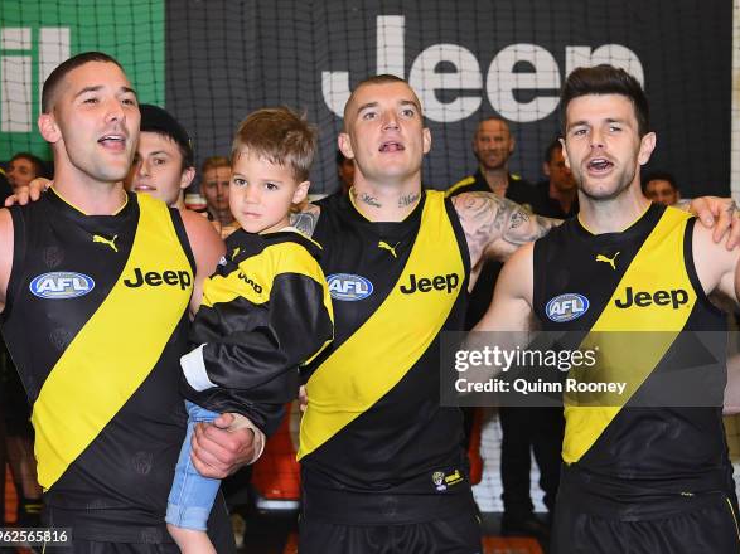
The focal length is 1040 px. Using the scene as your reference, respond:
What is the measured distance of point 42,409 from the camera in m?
3.32

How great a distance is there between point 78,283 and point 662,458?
203 cm

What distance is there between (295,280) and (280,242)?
161 millimetres

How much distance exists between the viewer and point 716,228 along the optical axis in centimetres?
353

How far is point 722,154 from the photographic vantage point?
7651 mm

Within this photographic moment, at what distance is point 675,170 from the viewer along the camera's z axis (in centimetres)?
767

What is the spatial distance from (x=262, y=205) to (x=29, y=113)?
501cm

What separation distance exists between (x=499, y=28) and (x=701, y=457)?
4.97 m

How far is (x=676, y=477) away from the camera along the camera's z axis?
3.51m

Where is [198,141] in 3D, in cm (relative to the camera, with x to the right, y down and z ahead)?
(-129, -102, 781)

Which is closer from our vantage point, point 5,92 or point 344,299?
point 344,299

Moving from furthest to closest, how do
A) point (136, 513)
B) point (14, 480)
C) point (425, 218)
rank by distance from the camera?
point (14, 480) → point (425, 218) → point (136, 513)

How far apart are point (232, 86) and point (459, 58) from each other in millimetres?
1730

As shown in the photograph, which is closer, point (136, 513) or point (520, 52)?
point (136, 513)

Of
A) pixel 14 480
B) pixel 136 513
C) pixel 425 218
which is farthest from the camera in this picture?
pixel 14 480

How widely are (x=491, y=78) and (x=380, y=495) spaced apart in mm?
4683

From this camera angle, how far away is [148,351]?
3389 mm

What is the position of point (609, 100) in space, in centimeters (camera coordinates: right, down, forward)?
(88, -65, 382)

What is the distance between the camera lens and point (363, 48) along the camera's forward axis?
306 inches

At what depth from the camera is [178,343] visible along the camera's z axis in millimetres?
3459

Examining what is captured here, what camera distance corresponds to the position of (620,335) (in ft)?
11.9

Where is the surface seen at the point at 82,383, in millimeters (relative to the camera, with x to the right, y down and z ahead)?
(-916, 339, 3305)
